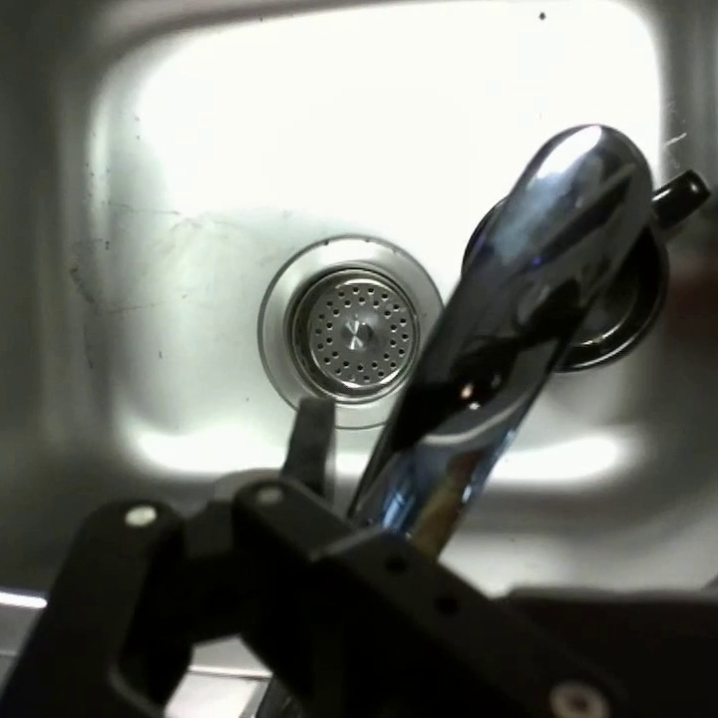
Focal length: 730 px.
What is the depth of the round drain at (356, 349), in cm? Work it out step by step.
Actual span: about 8.2 cm
Endpoints: (348, 269), (362, 397)
Apparent span = sqrt((362 - 348)^2 + (397 - 269)^2) = 129 px
Depth = focal length * actual span / apparent span = 730 * 8.2 / 129 = 46.4 cm
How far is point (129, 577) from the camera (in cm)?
9.9
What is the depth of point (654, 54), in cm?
41.4
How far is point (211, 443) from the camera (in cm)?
48.7
